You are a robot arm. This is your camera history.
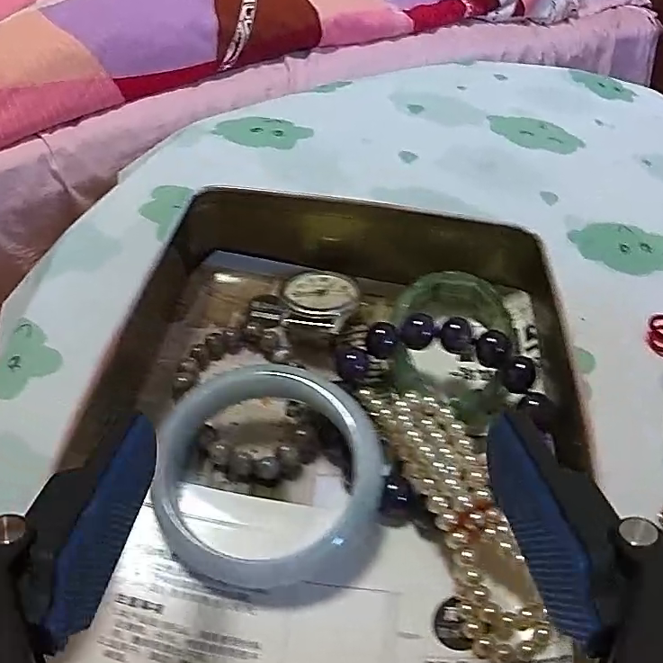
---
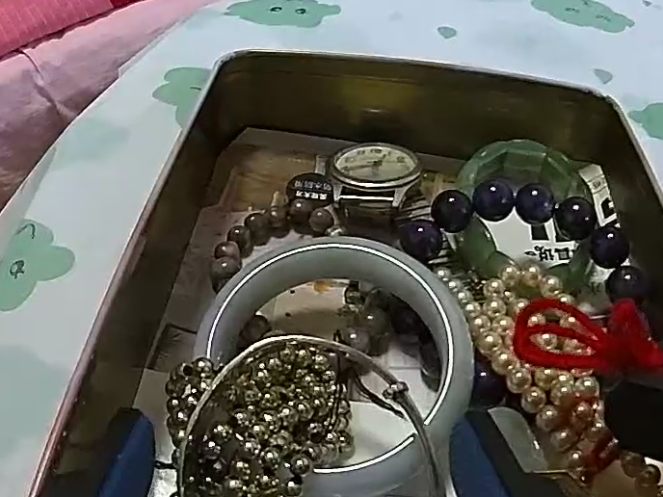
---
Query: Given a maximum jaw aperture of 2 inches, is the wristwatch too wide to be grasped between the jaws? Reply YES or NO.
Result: NO.
